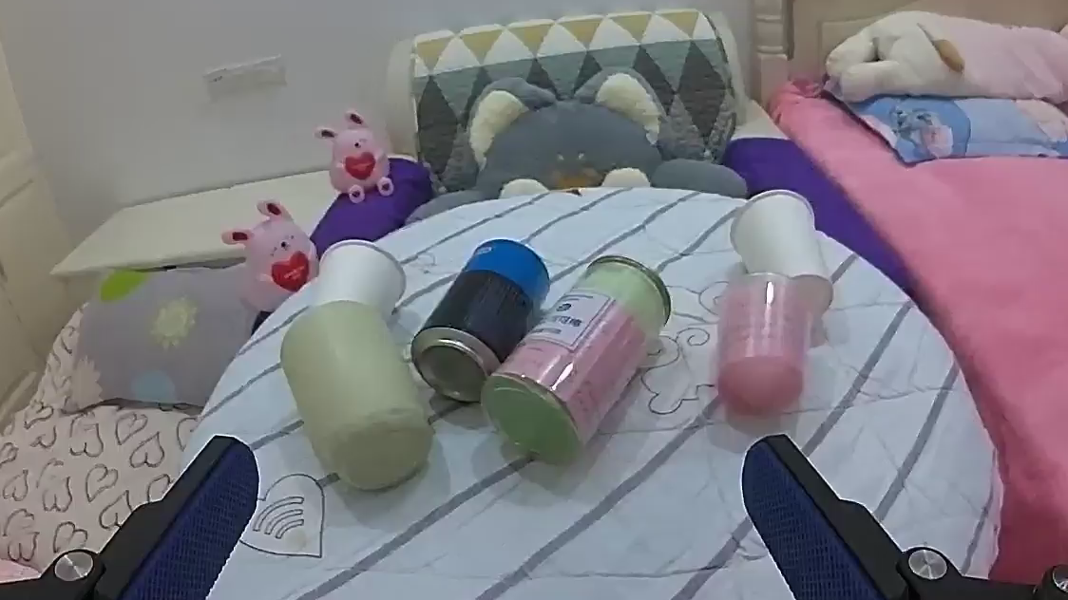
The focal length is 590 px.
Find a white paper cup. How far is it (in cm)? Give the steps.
Position in the image: (358, 270)
Opposite edges: (319, 269), (404, 284)
Size in the image = √((404 − 319)² + (284 − 269)²) = 86 px
Actual size ≈ 6.5 cm
Distance from the camera = focal length × actual size / size in the image = 590 × 6.5 / 86 = 44.6 cm
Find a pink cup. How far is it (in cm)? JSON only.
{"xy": [771, 312], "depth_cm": 31.4}
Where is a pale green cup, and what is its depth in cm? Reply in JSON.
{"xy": [353, 385], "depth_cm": 31.4}
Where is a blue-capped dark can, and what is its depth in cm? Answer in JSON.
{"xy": [496, 295], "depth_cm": 37.6}
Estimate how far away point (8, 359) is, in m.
1.380
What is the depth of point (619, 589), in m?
0.245
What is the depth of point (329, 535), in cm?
29.2
